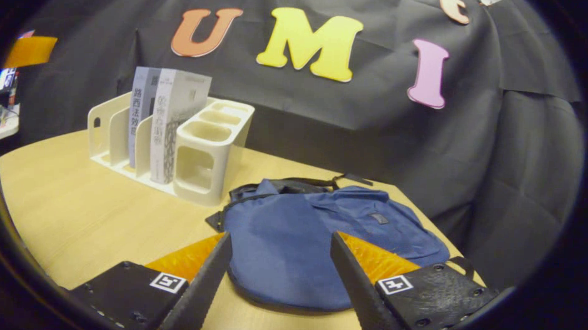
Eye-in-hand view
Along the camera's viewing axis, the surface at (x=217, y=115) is 0.449 meters out.
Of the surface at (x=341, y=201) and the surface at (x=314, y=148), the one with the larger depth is the surface at (x=314, y=148).
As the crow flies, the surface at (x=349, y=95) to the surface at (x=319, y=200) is 0.457 meters.
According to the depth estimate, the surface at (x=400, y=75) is 0.598 meters from the camera.
